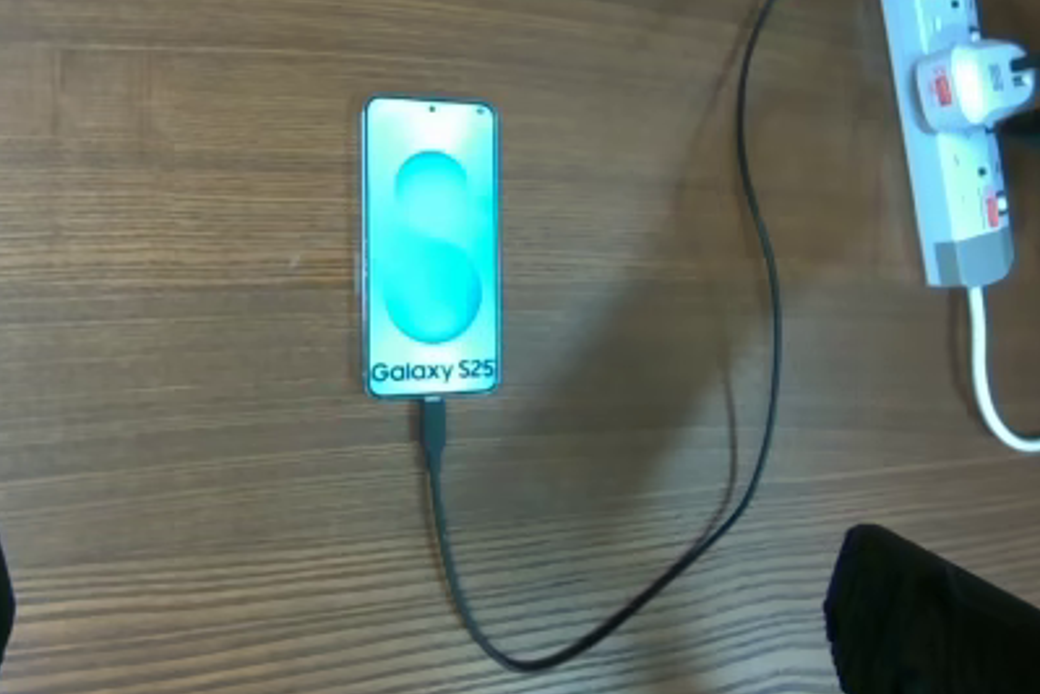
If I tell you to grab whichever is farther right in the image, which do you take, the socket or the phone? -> the socket
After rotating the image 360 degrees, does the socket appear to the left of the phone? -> no
